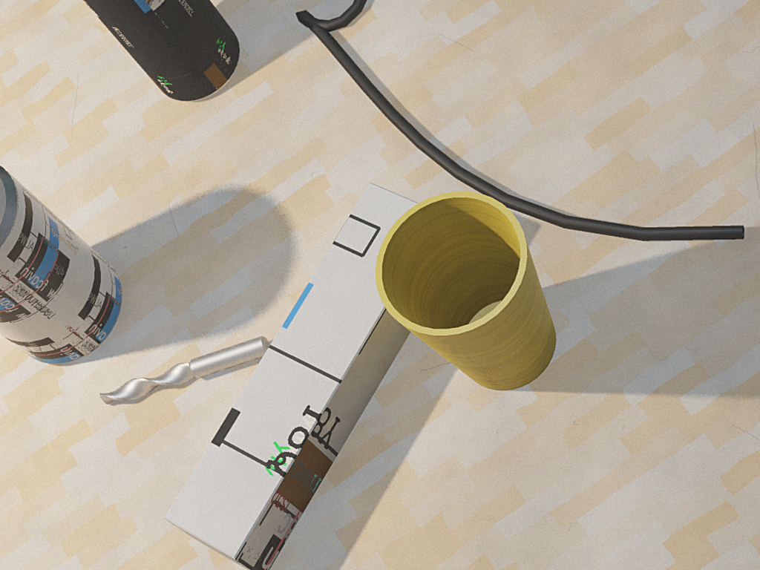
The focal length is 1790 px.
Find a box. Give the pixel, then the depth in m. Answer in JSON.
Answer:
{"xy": [298, 399], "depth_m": 0.864}

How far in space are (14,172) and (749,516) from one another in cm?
46.9

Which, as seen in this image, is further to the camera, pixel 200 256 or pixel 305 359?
pixel 200 256

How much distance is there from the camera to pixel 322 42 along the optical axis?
38.94 inches

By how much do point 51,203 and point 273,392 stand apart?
0.714 ft

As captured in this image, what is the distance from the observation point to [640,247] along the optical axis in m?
0.88

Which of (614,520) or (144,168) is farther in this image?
(144,168)

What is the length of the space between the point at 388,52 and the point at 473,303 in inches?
6.72

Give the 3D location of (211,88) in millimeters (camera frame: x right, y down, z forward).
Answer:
(-94, -109, 995)

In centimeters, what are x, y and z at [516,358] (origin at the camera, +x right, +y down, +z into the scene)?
(6.4, 3.5, 83.5)

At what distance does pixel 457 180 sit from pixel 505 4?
0.11 meters

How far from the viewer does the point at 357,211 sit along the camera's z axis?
0.90m

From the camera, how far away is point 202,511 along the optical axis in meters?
0.86

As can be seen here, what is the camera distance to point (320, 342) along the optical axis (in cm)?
87.3

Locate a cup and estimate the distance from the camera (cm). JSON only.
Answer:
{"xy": [464, 281], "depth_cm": 86.8}

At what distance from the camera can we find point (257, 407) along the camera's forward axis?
0.87 m

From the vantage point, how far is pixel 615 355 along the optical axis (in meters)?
0.86

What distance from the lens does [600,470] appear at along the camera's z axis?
2.755ft

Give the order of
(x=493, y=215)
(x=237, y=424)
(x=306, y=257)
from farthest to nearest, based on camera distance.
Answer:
(x=306, y=257), (x=237, y=424), (x=493, y=215)
